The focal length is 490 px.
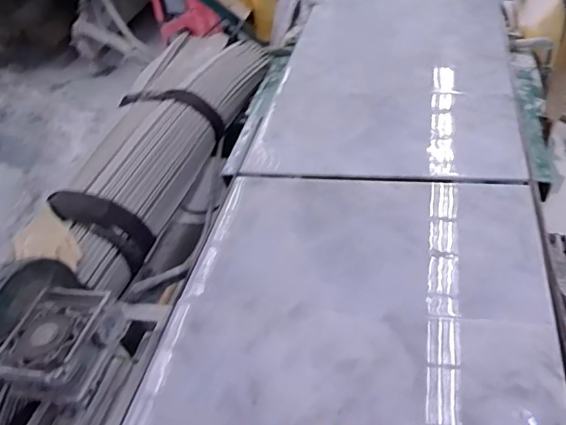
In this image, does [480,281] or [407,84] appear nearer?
[480,281]

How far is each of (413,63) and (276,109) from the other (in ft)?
1.510

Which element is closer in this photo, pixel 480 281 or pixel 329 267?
pixel 480 281

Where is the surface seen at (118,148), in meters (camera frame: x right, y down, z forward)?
(-0.357, -0.146, 1.161)

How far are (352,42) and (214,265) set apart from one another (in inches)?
32.76

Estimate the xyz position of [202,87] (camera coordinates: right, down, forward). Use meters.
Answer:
(-0.199, -0.320, 1.276)

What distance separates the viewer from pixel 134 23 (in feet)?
8.069

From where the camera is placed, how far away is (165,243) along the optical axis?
1379 mm

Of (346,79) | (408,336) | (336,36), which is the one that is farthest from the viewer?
(336,36)

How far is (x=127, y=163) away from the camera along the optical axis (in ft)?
3.764

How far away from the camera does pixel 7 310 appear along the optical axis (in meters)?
0.759

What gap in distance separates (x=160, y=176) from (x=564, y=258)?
98.6 centimetres

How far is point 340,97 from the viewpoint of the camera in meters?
1.137

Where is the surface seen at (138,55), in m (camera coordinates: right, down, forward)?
(-0.612, -0.684, 2.210)

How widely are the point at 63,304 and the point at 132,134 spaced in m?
0.501

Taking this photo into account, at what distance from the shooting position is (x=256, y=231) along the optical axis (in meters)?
0.904

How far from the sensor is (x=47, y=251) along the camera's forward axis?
100.9 centimetres

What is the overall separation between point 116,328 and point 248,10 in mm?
1032

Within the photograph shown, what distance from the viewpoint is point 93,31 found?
7.033 feet

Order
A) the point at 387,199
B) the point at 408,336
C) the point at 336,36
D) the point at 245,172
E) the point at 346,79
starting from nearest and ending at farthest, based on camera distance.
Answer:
the point at 408,336 → the point at 387,199 → the point at 245,172 → the point at 346,79 → the point at 336,36

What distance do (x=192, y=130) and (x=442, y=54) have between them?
0.712 meters

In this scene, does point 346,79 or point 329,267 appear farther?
point 346,79

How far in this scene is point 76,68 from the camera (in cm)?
231.0
